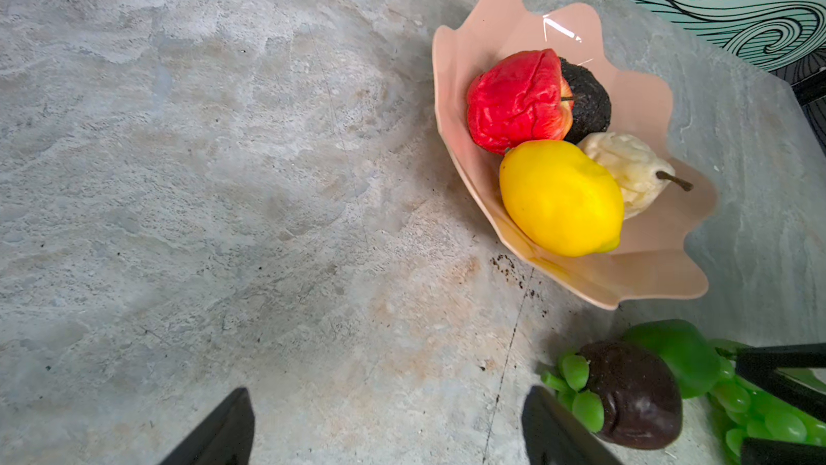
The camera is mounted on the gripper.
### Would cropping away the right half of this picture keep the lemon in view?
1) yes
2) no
2)

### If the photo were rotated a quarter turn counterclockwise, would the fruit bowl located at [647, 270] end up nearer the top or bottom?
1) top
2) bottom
1)

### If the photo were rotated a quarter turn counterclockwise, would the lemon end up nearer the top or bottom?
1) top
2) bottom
1)

